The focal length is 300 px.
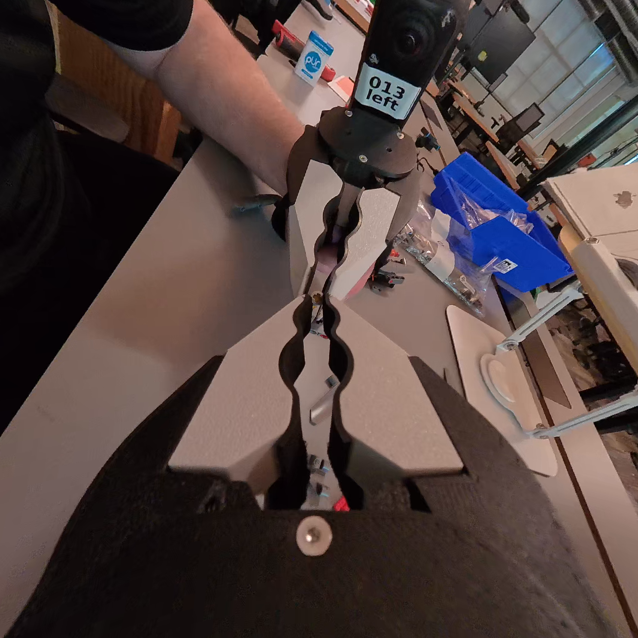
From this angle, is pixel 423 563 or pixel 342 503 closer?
pixel 423 563

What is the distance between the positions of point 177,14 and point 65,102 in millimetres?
305

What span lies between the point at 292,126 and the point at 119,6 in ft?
0.52

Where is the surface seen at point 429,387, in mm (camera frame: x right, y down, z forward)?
(31, 19, 83)

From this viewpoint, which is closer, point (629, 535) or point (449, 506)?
point (449, 506)

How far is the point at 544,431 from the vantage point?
371mm

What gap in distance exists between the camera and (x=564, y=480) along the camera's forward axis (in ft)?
1.30

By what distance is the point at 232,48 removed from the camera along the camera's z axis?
32.1cm

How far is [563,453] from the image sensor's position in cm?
43.1

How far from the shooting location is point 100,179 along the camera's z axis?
382 mm

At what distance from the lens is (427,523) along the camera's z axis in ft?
0.16

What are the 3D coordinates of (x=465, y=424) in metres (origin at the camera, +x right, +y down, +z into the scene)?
(0.036, 0.026, 0.073)

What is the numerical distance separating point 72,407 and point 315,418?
15.6 cm

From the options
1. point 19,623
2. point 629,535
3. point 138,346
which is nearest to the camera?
point 19,623

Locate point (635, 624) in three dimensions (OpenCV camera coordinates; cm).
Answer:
(34.8, 33.8, 32.4)

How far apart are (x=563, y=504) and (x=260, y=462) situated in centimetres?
47.9

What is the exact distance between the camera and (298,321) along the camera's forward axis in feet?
0.38

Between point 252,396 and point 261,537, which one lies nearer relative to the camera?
point 261,537

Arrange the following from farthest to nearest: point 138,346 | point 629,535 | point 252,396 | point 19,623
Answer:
point 629,535, point 138,346, point 252,396, point 19,623

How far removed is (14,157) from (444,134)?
4.799 ft

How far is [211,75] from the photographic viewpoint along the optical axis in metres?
0.32

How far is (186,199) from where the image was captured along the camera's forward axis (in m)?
0.29

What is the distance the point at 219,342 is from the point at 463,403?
0.628 feet
